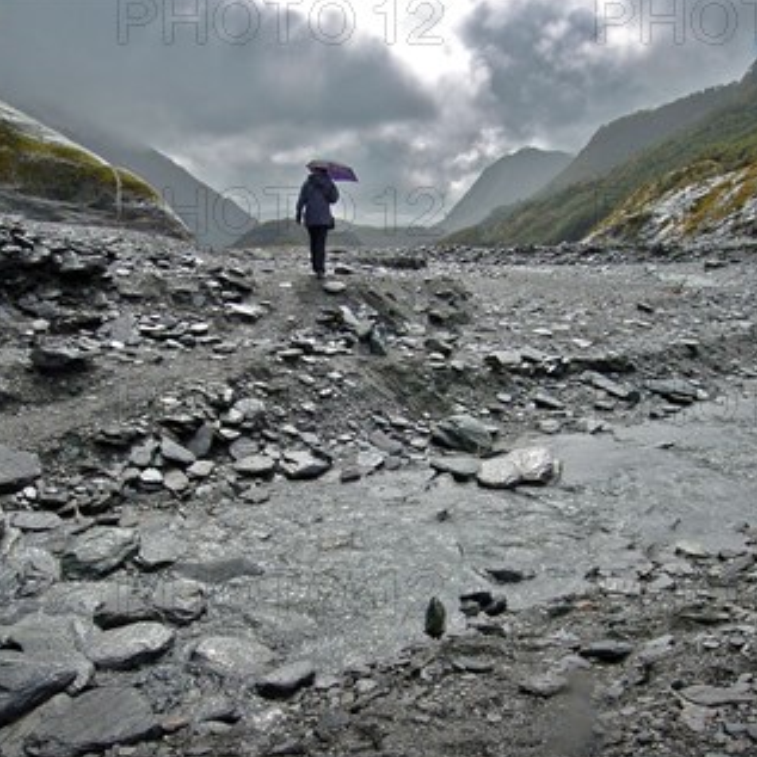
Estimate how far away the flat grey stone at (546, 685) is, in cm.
443.0
